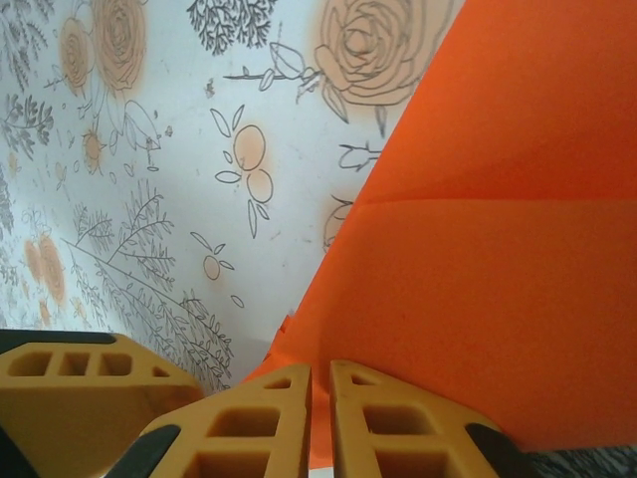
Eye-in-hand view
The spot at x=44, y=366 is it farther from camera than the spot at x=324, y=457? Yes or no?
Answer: Yes
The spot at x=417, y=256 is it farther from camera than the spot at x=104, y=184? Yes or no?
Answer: No
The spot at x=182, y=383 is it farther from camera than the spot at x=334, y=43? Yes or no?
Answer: Yes
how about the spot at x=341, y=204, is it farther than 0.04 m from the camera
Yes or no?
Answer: Yes
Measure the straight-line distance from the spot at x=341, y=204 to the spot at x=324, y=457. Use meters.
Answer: 0.065 m
